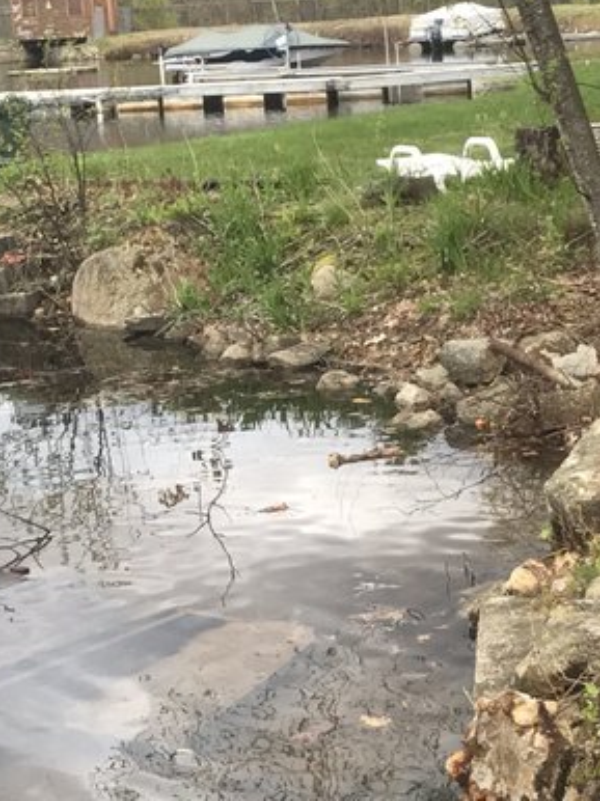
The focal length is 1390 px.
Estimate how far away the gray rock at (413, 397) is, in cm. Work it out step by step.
Edge pixels: (394, 397), (433, 397)
True span ≈ 27.8 cm
Span in the image = 433 - 394 = 39 px
Depth = focal length * true span / span in the image = 1390 * 27.8 / 39 = 990.8 cm
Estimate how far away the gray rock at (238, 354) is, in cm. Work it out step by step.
Edge pixels: (219, 357), (254, 357)
True span ≈ 30.5 cm
Span in the image = 254 - 219 = 35 px
Depth = focal length * true span / span in the image = 1390 * 30.5 / 35 = 1211.3 cm
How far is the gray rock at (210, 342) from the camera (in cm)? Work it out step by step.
Edge pixels: (200, 353), (224, 329)
True span ≈ 30.9 cm
Span in the image = sqrt((224 - 200)^2 + (353 - 329)^2) = 34 px
Depth = focal length * true span / span in the image = 1390 * 30.9 / 34 = 1263.3 cm
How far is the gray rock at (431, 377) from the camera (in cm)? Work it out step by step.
Edge pixels: (412, 381), (447, 372)
True span ≈ 26.9 cm
Span in the image = sqrt((447 - 412)^2 + (381 - 372)^2) = 36 px
Depth = focal length * true span / span in the image = 1390 * 26.9 / 36 = 1038.6 cm
